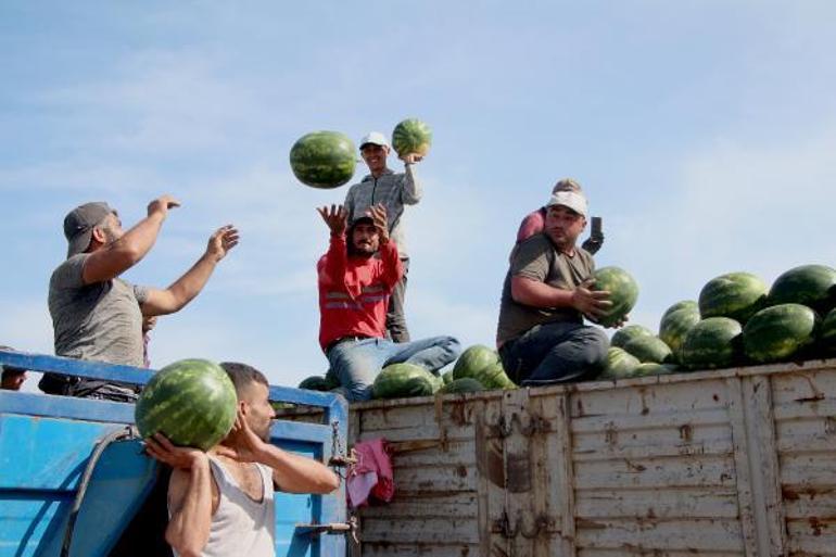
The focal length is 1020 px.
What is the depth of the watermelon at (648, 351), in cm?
759.0
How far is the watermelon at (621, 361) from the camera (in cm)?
684.8
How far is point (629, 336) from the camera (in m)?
7.957
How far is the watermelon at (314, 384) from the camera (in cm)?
846.1
